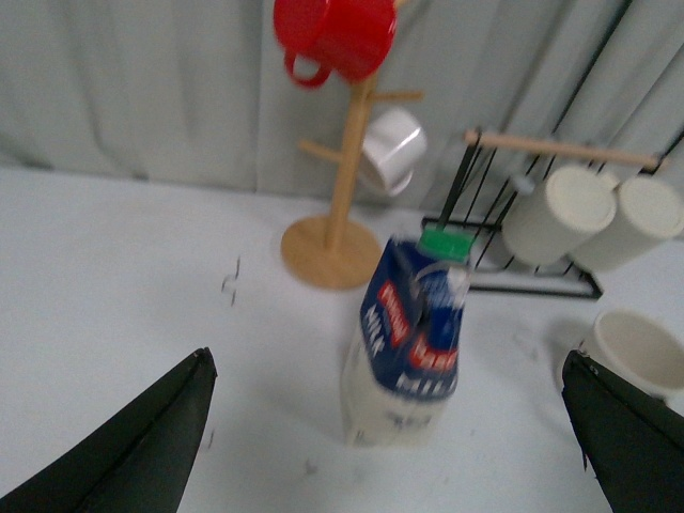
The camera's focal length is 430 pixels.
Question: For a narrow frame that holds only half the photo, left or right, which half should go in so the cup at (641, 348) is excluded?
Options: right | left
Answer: left

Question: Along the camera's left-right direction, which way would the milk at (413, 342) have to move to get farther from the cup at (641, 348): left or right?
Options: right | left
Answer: left

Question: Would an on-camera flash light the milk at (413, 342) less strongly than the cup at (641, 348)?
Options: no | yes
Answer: no

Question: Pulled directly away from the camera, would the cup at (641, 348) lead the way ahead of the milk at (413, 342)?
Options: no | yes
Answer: yes

